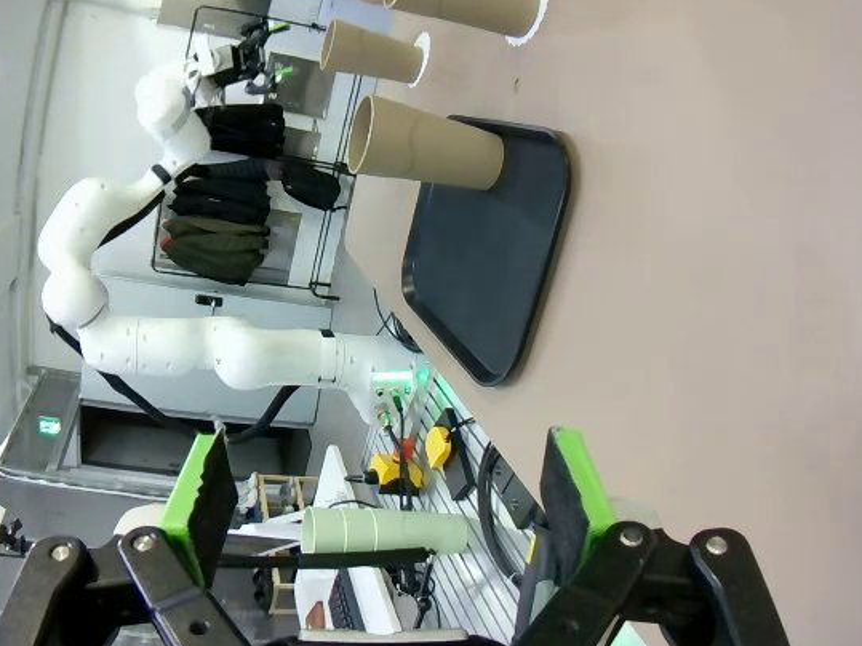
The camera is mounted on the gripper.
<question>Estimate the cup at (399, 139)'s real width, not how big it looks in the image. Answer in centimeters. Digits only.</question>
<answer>7.3</answer>
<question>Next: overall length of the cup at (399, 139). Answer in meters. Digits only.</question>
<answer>0.170</answer>
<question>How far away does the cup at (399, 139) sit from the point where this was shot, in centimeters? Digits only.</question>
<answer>56.7</answer>
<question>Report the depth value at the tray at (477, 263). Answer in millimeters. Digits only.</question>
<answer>648</answer>
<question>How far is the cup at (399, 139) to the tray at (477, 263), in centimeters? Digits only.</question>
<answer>17.1</answer>
